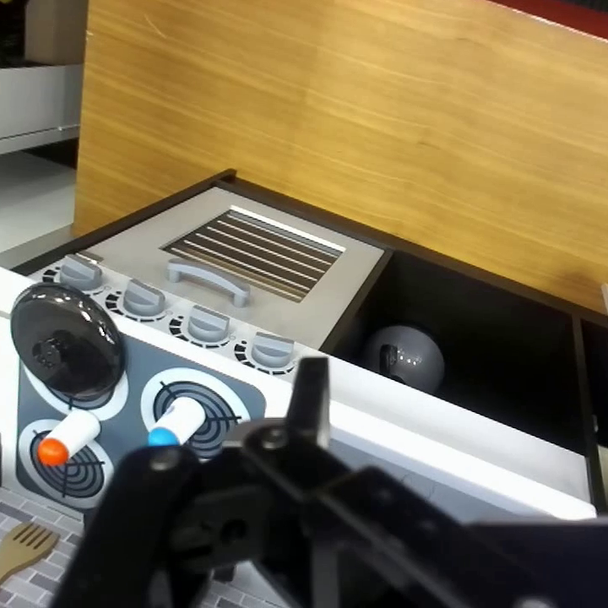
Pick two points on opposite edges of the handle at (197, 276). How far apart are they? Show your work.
Actual size ~ 10.0 cm
Edge pixels: (168, 265), (248, 296)
Apparent size = sqrt((248 - 168)**2 + (296 - 265)**2) = 86 px
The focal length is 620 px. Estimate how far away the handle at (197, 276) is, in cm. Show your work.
Depth = focal length * actual size / apparent size = 620 * 10.0 / 86 = 72.1 cm
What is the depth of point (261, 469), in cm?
10.8
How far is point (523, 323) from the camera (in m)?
0.962
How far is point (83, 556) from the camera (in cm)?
8.6
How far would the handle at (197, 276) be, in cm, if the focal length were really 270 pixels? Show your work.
Depth = focal length * actual size / apparent size = 270 * 10.0 / 86 = 31.4 cm
